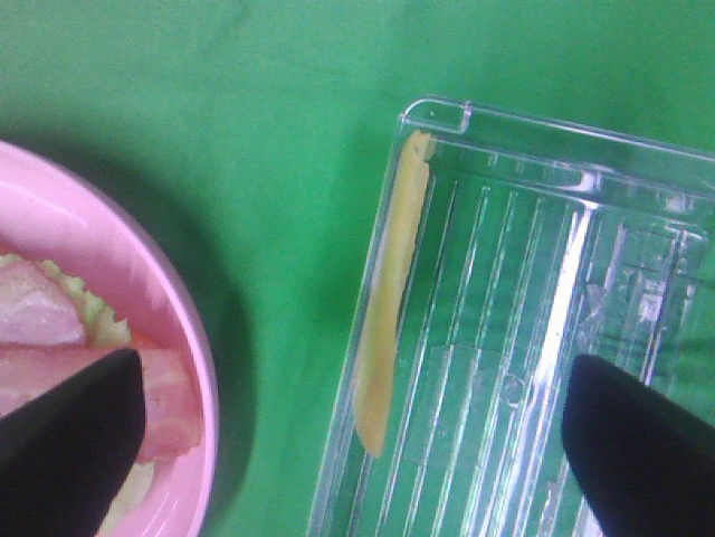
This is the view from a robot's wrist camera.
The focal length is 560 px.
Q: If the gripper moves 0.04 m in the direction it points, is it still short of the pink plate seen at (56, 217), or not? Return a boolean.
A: True
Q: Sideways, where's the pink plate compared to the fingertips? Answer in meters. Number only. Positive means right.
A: -0.113
